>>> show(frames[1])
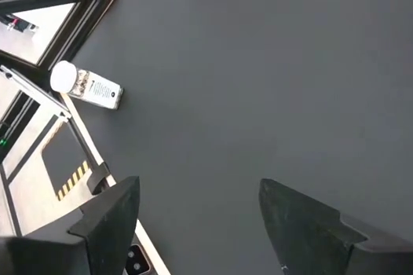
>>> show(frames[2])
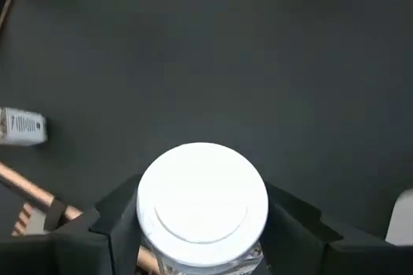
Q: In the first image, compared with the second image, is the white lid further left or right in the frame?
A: Left
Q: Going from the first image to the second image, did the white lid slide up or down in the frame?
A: Down
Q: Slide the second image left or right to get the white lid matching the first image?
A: Left
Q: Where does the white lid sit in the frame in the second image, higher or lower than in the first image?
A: Lower
